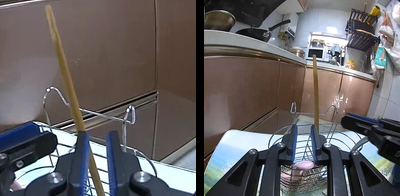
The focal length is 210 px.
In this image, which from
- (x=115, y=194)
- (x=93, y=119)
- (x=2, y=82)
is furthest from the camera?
(x=93, y=119)

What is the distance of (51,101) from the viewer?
0.476 m

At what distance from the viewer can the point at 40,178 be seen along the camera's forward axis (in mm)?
79

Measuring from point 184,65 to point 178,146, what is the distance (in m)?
0.374

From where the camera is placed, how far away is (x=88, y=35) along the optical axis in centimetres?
46.3

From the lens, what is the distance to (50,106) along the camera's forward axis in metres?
0.479

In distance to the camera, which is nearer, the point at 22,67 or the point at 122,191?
the point at 122,191

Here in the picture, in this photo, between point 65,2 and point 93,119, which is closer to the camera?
point 65,2

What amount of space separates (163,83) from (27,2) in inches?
18.65

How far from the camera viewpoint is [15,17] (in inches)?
14.51

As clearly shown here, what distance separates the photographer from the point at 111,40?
497 millimetres

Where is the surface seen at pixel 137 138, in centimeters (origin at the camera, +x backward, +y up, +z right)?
(-67.8, -13.4, 13.1)

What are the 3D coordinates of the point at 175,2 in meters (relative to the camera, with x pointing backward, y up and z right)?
(-0.560, 0.287, 0.238)

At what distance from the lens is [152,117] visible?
2.224 feet

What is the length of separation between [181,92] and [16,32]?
0.592 metres

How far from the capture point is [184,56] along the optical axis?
0.660 meters

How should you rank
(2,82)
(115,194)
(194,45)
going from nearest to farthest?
(115,194), (2,82), (194,45)

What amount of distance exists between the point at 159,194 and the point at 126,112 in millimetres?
529

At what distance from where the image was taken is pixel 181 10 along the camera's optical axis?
0.584m

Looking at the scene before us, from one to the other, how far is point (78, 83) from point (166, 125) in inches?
16.13

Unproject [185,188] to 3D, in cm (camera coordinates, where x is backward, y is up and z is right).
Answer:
(-26.6, -13.4, 12.7)

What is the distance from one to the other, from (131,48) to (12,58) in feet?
0.995

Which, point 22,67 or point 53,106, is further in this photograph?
point 53,106
